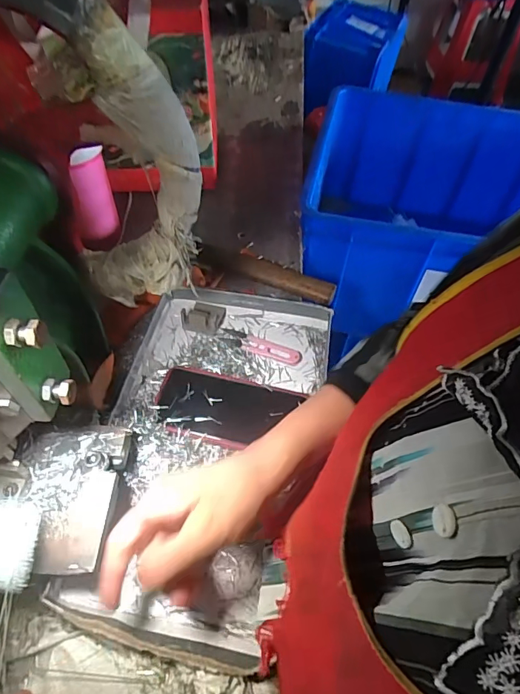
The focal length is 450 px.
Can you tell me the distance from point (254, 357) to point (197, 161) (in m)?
0.241

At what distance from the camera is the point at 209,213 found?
67.5cm

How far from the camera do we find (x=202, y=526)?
27.7 cm

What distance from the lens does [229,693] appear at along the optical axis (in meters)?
0.334

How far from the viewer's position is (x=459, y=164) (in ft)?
2.838

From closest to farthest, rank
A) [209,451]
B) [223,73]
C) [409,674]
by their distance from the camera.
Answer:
[409,674], [209,451], [223,73]

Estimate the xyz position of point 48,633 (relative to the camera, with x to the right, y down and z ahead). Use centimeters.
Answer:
(-16.8, 22.7, 35.3)

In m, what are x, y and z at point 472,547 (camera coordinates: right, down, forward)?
(0.080, 0.075, 0.168)

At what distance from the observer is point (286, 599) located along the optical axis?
0.301 m

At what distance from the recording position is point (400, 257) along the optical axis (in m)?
0.634

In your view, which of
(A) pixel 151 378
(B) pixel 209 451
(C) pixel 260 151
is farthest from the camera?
(C) pixel 260 151

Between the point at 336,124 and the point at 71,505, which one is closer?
the point at 71,505

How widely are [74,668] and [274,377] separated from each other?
315mm

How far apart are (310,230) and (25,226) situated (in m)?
0.411

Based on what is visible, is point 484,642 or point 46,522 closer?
point 484,642

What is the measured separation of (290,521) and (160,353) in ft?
0.898

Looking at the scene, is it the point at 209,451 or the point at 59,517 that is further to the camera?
the point at 209,451

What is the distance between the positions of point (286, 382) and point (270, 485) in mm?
217

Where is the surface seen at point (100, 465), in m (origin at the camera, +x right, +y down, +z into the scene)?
(-0.132, 0.098, 0.368)

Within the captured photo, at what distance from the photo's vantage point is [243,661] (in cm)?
33.6

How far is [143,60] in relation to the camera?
0.929 feet

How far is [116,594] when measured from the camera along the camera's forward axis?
0.296 meters

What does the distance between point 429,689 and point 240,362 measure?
0.375 meters
